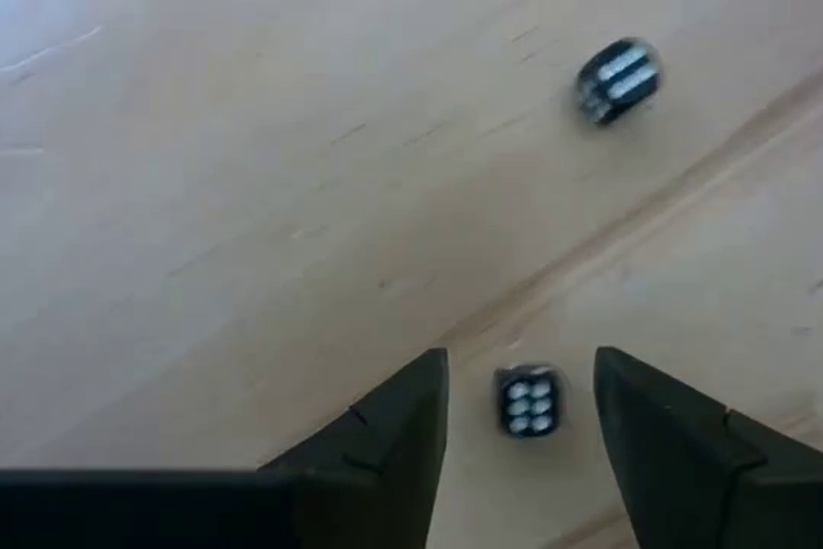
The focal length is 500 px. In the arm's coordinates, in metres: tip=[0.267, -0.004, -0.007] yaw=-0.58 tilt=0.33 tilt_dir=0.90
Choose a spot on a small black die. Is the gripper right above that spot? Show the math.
Small black die: pixel (525, 403)
Where the gripper would land: (523, 362)
Error right in the picture ~ 0.000 m
Error up in the picture ~ -0.009 m
Picture right, in the arm's axes = (cos(yaw), sin(yaw)) = (cos(-0.58), sin(-0.58)) = (0.836, -0.548)
Picture up, in the arm's axes = (-sin(yaw), cos(yaw)) = (0.548, 0.836)
Move = error right * picture right + error up * picture up = 0.000 * (0.836, -0.548) + (-0.009) * (0.548, 0.836) = (-0.005, -0.008) m
Target = tip + move = (0.267, -0.004) + (-0.005, -0.008) = (0.262, -0.012) m
Length of the move = sqrt((-0.005)**2 + (-0.008)**2) = 0.009 m
Lined up (within 0.02 m)? 0.009 < 0.02, so yes
